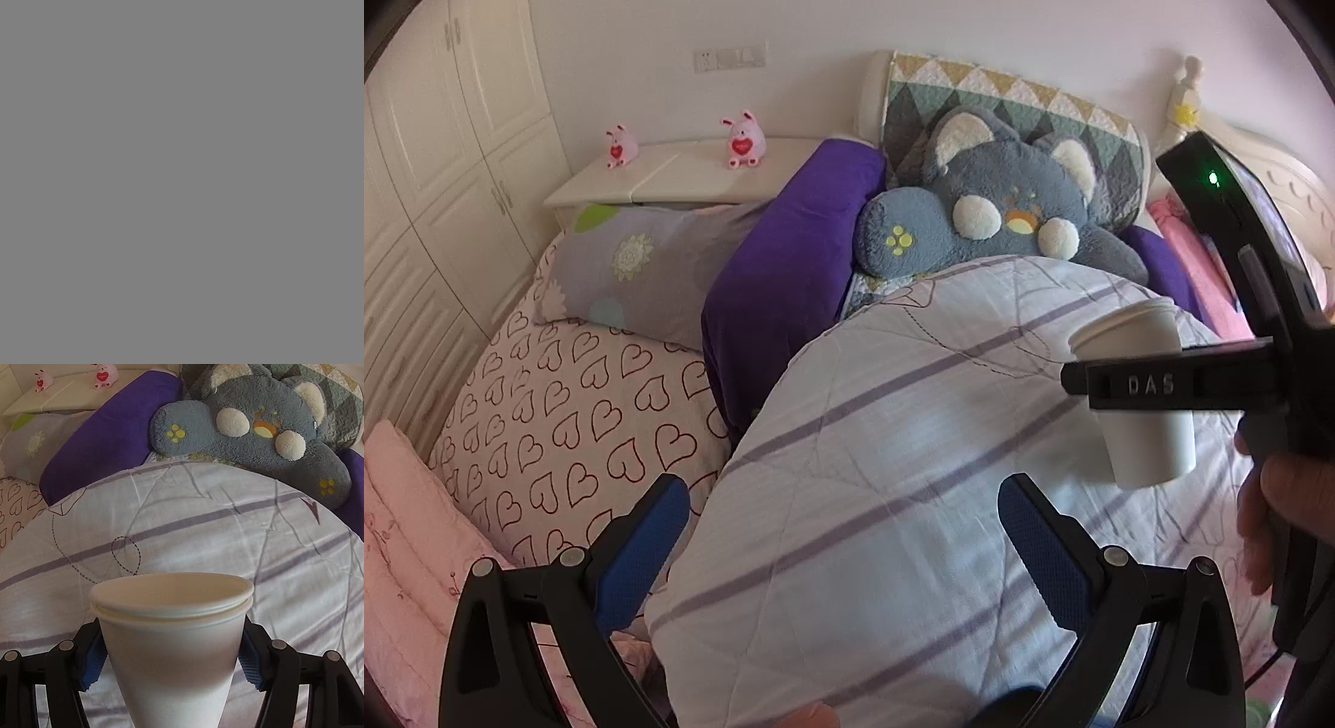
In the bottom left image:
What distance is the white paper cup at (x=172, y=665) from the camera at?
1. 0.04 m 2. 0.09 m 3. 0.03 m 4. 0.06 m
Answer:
4
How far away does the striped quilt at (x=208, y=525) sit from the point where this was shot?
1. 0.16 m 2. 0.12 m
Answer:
1
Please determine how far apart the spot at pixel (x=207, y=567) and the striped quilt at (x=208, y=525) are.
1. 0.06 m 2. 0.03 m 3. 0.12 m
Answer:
2
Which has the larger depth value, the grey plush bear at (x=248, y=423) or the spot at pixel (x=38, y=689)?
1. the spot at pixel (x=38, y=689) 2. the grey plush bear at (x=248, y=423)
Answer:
2
